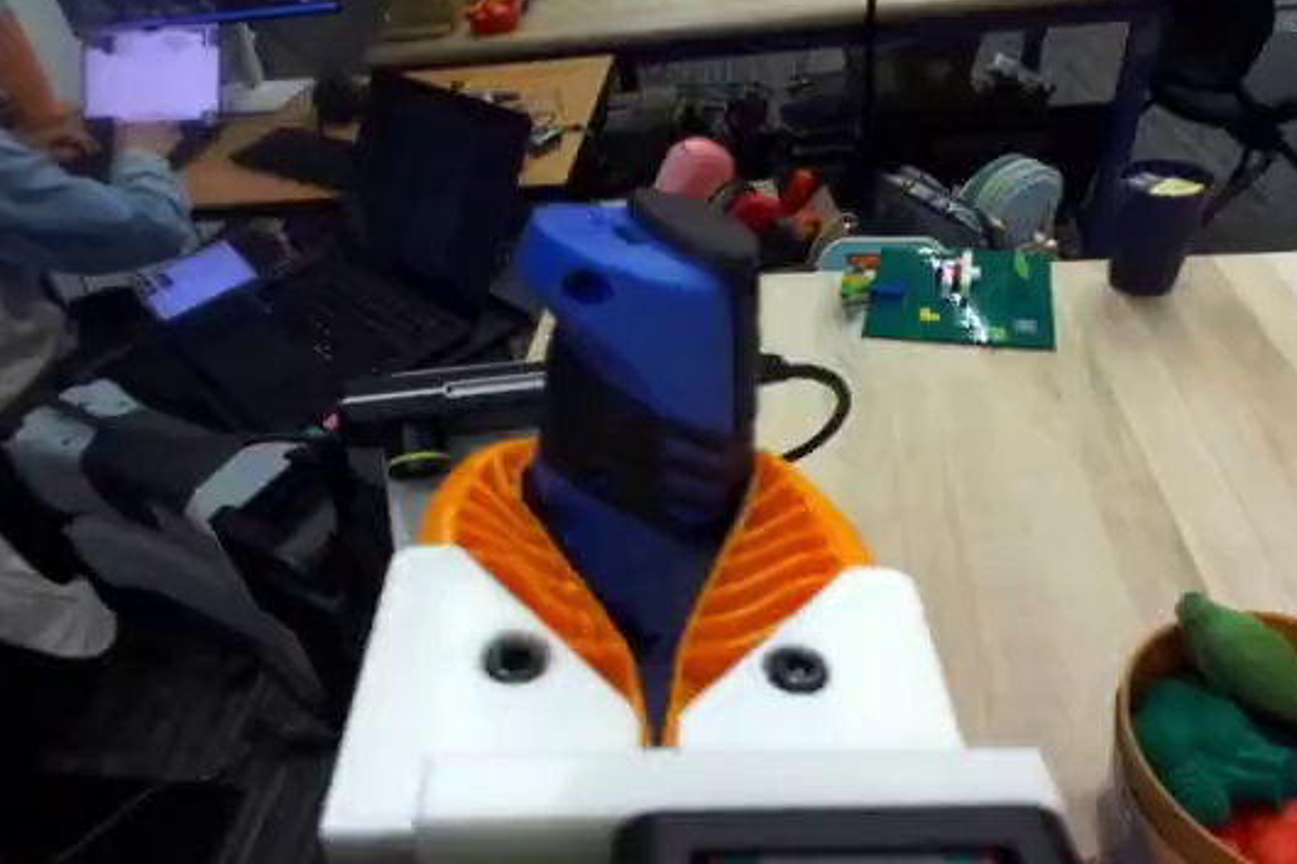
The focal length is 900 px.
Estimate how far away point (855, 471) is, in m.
0.675
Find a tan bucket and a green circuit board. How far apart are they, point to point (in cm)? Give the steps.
Tan bucket: pixel (1151, 830), depth: about 37.7 cm
Green circuit board: pixel (955, 297), depth: about 86.0 cm
Gap across the image: about 30.0 cm
Depth gap = 86.0 - 37.7 = 48.3 cm
Total distance = sqrt(gap across the image^2 + depth gap^2) = sqrt(30.0^2 + 48.3^2) = 56.9 cm
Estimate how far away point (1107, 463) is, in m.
0.657
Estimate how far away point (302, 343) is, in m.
0.934
